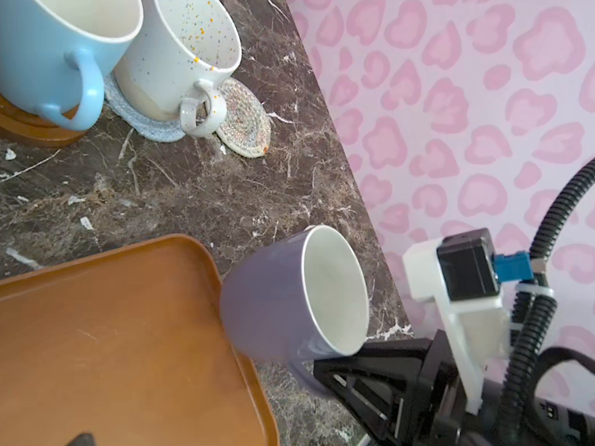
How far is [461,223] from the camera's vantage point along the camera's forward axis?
66.0 cm

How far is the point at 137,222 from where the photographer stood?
325 millimetres

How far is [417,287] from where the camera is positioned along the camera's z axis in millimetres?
225

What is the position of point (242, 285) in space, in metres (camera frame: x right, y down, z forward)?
(-0.043, 0.045, 0.279)

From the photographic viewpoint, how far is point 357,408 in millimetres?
261

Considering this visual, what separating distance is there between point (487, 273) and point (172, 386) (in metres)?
0.241

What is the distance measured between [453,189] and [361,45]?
0.301m

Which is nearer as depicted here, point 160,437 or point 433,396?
point 433,396

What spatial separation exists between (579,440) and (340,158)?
0.507 metres

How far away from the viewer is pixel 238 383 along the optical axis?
1.114ft

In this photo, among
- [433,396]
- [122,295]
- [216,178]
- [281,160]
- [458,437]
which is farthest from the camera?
[281,160]

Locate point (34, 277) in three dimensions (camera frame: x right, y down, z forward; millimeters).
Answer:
(-176, 34, 239)

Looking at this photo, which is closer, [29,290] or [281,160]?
[29,290]

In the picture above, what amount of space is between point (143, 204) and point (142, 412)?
0.166 m

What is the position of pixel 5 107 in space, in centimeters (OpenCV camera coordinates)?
(-21.6, -7.9, 26.7)

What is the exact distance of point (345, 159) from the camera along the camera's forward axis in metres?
0.668

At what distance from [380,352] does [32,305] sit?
24.2 centimetres

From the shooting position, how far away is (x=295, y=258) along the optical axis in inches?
9.88

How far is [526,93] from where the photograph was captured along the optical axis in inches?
23.13

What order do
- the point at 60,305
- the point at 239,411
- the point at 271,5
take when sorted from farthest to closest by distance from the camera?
the point at 271,5, the point at 239,411, the point at 60,305

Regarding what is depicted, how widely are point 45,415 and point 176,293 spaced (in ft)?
0.413

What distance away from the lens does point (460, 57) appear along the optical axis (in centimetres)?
63.1

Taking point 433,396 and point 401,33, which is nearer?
point 433,396
